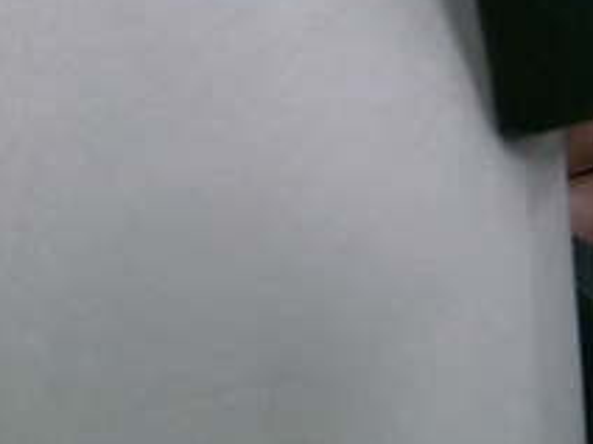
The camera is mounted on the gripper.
Let me know the depth of the cup at pixel (258,222). Tell me briefly.
Estimated at 52 millimeters.
I'd like the distance from the camera to point (373,275). Tell me briefly.
Somewhere near 54 millimeters.
what depth is point (76,124) at
Tell me briefly.
Around 52 millimeters.
